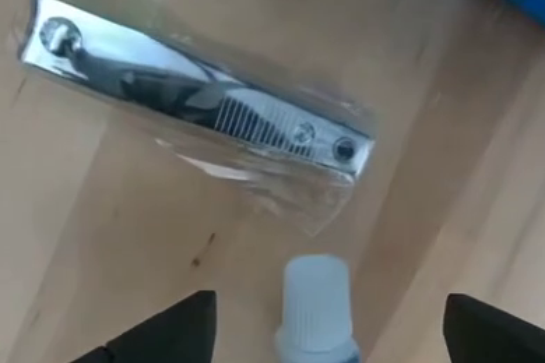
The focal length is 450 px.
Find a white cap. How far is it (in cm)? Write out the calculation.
Position in the image: (317, 321)
Opposite edges: (317, 256), (317, 351)
Size in the image = 351 - 256 = 95 px
True size ≈ 2.2 cm
Depth = focal length × true size / size in the image = 450 × 2.2 / 95 = 10.4 cm
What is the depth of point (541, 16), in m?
0.11
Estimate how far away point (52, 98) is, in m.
0.11
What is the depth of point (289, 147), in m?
0.11
